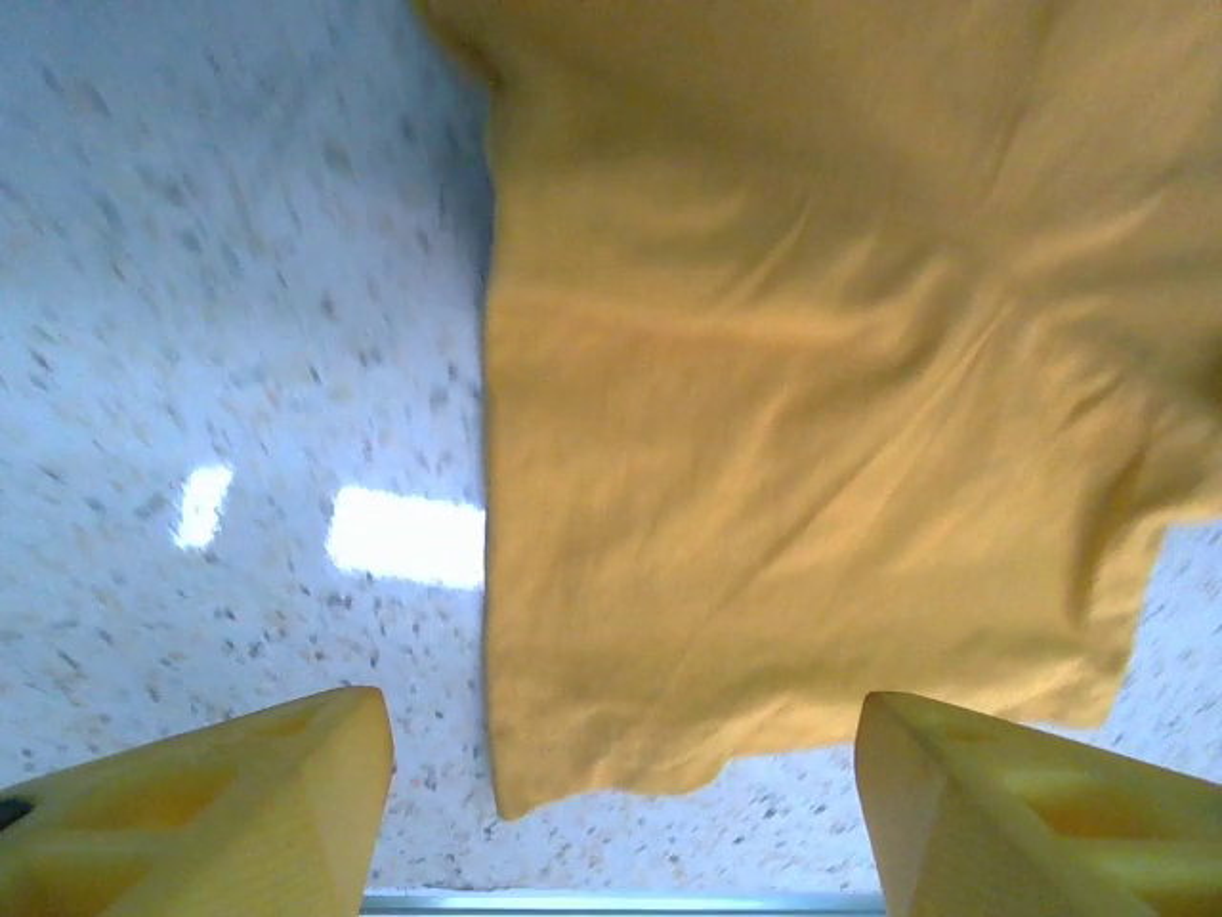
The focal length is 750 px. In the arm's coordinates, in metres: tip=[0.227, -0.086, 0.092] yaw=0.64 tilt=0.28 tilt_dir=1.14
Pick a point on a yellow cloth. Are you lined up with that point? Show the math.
Yellow cloth: at (854, 297)
Spot straight below the gripper: (536, 495)
Offset right in the image ≈ 0.072 m
Offset up in the image ≈ 0.042 m
Image right, in the arm's axes = (cos(yaw), sin(yaw)) = (cos(0.64), sin(0.64)) = (0.802, 0.597)
Image up, in the arm's axes = (-sin(yaw), cos(yaw)) = (-0.597, 0.802)
Move = offset right × image right + offset up × image up = 0.072 × (0.802, 0.597) + 0.042 × (-0.597, 0.802) = (0.033, 0.077) m
Goal = tip + move = (0.227, -0.086) + (0.033, 0.077) = (0.260, -0.009) m
Length of the move = √(0.033² + 0.077²) = 0.084 m
Lined up (within 0.02 m)? 0.084 ≥ 0.02, so no
